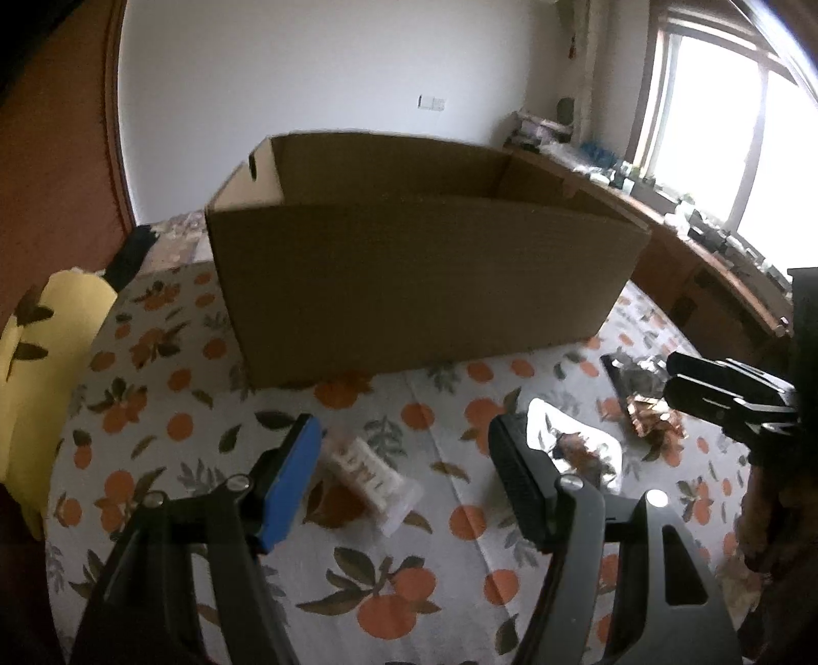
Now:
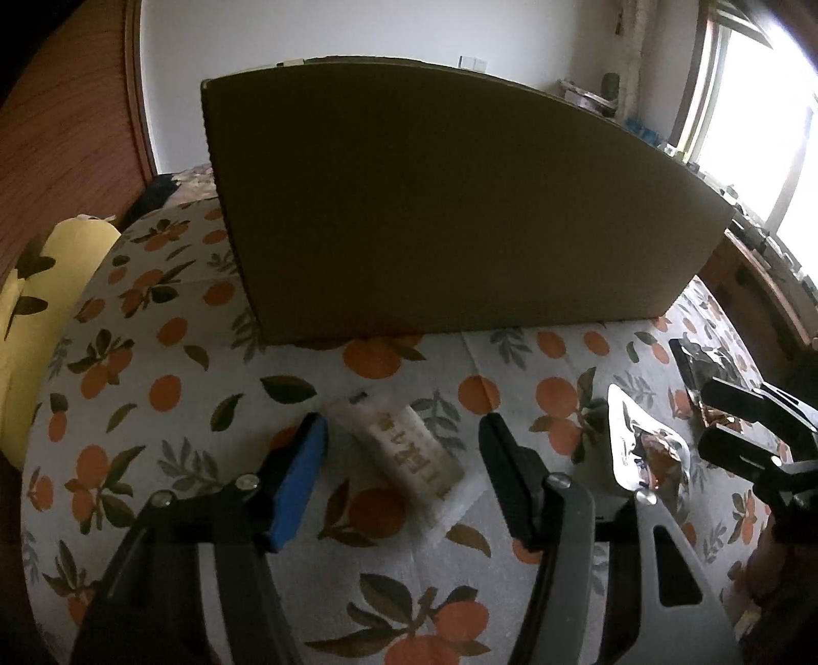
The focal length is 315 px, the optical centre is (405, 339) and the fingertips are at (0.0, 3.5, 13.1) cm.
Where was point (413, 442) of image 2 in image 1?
[362, 461]
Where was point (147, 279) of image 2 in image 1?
[151, 336]
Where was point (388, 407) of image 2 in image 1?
[343, 439]
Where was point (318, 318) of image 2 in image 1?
[294, 367]
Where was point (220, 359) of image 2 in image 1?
[222, 400]
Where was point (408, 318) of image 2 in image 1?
[366, 360]
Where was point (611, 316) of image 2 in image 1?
[539, 343]
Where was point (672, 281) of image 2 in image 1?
[593, 307]
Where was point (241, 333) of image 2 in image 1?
[236, 380]
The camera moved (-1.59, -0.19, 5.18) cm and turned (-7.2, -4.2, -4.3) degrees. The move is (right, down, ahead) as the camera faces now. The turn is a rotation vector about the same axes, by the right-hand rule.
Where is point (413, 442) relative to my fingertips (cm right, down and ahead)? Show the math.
Same point in image 1: (362, 461)
Lens distortion: too large to triangulate
Estimated depth ~ 12.7 cm
Right of the camera = (x - centre x) * depth / focal length = (413 - 405) * 12.7 / 315 = 0.3 cm
Down from the camera = (y - centre y) * depth / focal length = (442 - 339) * 12.7 / 315 = 4.2 cm
From the fingertips = (right, down, depth) - fingertips = (0.3, 4.2, 12.7) - (0.0, 3.5, 13.1) = (0.3, 0.7, -0.4) cm
Between the fingers? yes
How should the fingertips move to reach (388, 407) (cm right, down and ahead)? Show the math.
Same point in image 1: (343, 439)
Lens distortion: too large to triangulate
Estimated depth ~ 13.6 cm
Right of the camera = (x - centre x) * depth / focal length = (388 - 405) * 13.6 / 315 = -0.7 cm
Down from the camera = (y - centre y) * depth / focal length = (407 - 339) * 13.6 / 315 = 2.9 cm
From the fingertips = (right, down, depth) - fingertips = (-0.7, 2.9, 13.6) - (0.0, 3.5, 13.1) = (-0.7, -0.6, 0.5) cm
Between the fingers? maybe
